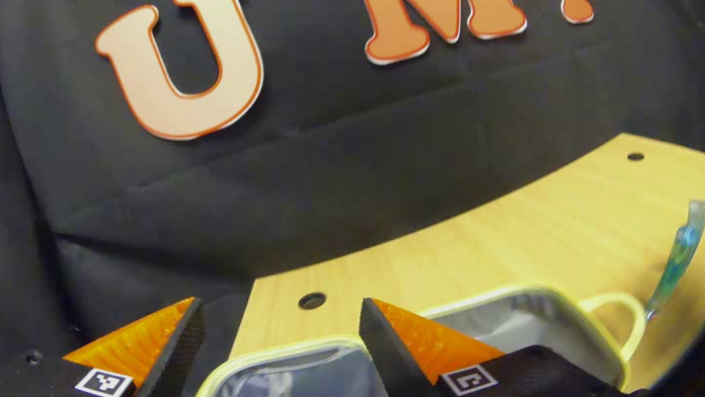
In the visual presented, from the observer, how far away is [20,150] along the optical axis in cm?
42.5

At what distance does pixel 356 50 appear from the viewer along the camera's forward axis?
1.580 ft

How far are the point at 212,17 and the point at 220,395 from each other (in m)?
0.642

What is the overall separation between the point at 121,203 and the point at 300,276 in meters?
0.416

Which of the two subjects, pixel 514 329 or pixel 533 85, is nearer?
pixel 514 329

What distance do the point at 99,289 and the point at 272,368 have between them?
0.489 m

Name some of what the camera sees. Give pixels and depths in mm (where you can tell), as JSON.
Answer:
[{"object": "wooden table", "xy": [538, 220], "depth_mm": 555}, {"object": "blue tube", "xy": [678, 256]}]

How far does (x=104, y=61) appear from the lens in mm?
398

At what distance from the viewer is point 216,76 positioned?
456 mm

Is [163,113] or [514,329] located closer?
[514,329]

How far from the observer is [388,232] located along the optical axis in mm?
669

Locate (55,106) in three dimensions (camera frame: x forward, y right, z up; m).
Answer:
(0.408, -0.601, 0.206)

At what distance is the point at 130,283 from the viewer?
1.848 feet

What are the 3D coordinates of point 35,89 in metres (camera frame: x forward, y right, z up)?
(0.378, -0.670, 0.256)

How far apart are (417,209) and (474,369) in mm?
581

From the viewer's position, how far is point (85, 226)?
1.721 feet

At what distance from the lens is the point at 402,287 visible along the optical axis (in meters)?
0.522

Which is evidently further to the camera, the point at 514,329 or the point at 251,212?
the point at 251,212
